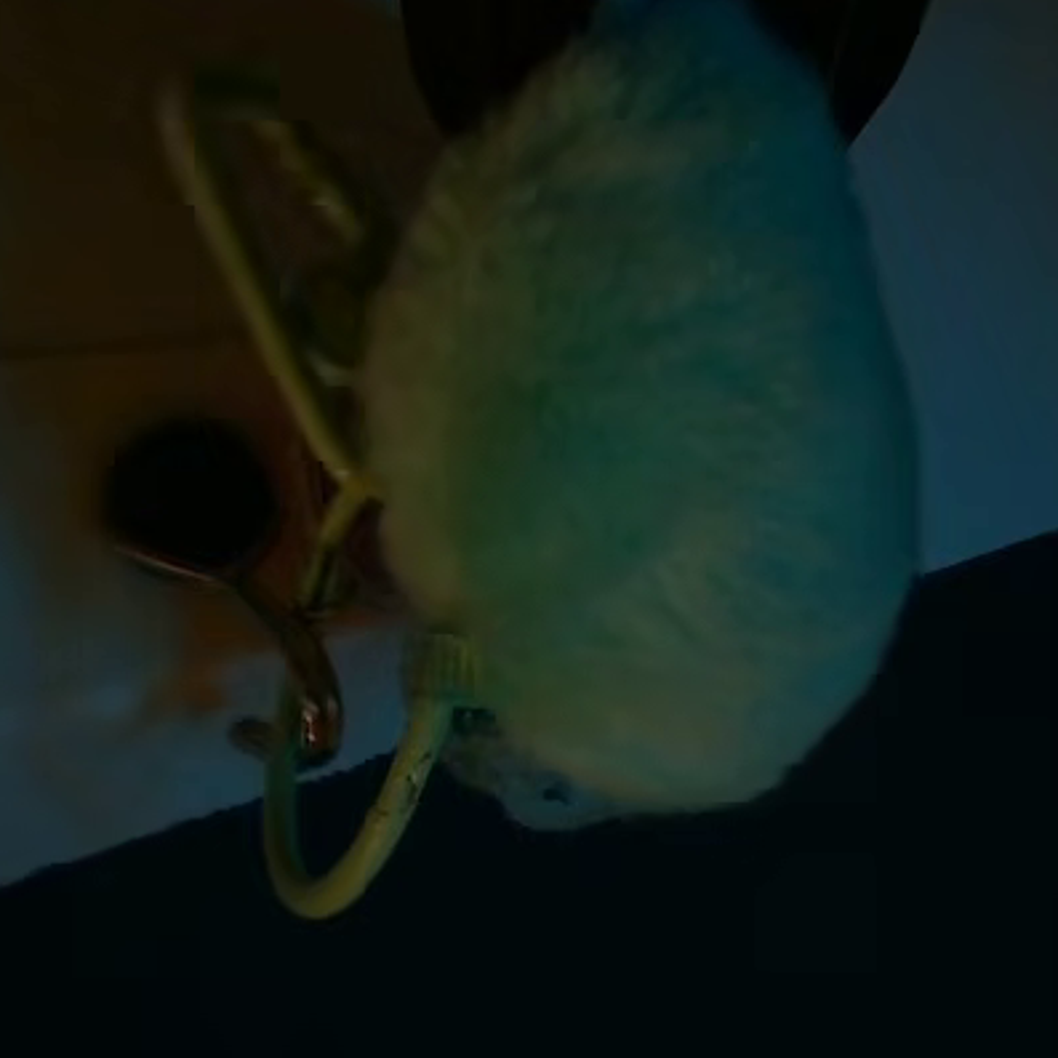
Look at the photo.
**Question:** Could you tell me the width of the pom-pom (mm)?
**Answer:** Just about 36 mm.

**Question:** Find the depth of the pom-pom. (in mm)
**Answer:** Its depth is about 64 mm.

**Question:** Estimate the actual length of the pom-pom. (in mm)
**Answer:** Approximately 51 mm.

